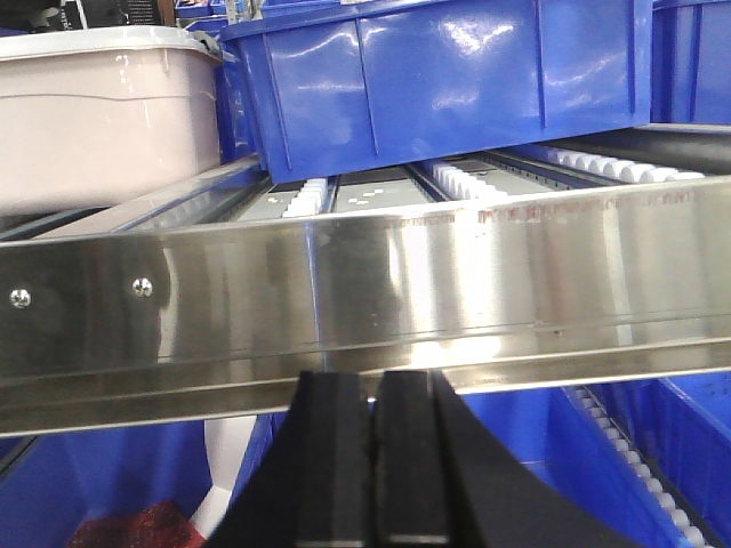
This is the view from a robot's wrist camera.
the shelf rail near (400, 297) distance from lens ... 27 cm
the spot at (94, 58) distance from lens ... 50 cm
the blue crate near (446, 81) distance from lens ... 63 cm
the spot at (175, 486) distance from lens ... 94 cm
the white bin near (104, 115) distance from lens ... 52 cm
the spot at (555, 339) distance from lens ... 28 cm
